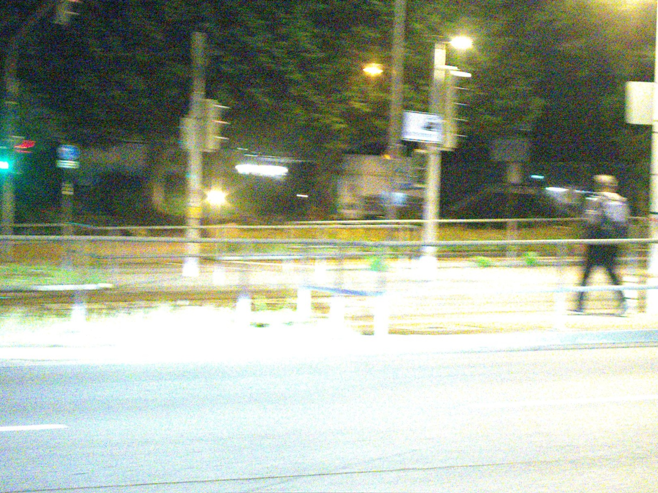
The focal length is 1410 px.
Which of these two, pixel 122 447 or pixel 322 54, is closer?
pixel 122 447

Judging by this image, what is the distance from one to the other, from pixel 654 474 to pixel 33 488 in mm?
3467

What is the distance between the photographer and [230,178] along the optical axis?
2063 inches

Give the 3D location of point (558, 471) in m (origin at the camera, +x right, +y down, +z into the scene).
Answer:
(1.32, 1.29, 8.15)

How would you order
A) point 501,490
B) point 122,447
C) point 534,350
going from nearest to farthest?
1. point 501,490
2. point 122,447
3. point 534,350

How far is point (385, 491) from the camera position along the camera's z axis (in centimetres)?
740

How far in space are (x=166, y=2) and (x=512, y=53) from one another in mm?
10859

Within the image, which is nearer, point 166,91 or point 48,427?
point 48,427

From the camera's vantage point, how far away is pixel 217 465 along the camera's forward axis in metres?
7.93

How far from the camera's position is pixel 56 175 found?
47.1 metres

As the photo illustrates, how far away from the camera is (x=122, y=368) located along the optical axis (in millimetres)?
11686

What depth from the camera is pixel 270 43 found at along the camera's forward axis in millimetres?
41739

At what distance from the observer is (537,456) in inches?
337

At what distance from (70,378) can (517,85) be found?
3717 cm

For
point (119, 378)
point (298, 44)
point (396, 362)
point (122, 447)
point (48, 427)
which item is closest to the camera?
point (122, 447)

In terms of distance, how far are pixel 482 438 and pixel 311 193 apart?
46.9 metres

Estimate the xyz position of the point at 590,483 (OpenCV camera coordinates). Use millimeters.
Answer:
(1441, 1301, 7815)

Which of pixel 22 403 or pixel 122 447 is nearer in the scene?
pixel 122 447

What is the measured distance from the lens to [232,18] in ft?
148

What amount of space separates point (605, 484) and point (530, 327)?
6699 mm

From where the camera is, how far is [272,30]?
42.6 meters

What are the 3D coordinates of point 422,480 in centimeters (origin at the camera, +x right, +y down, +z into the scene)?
(51, 127, 767)

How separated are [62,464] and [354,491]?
1.70 metres
